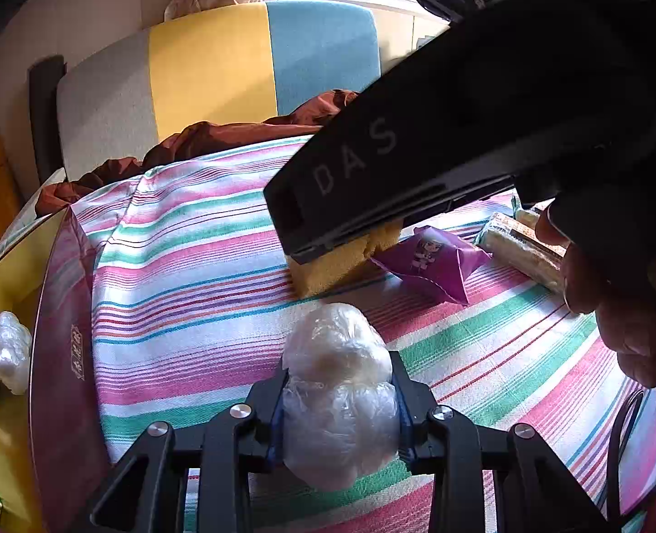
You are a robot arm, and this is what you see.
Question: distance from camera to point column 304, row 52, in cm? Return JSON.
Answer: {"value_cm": 67.9}

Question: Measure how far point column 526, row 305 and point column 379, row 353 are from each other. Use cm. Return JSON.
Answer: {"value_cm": 12.2}

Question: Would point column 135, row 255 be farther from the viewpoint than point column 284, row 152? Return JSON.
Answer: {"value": false}

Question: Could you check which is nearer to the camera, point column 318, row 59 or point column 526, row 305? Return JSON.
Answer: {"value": "point column 526, row 305"}

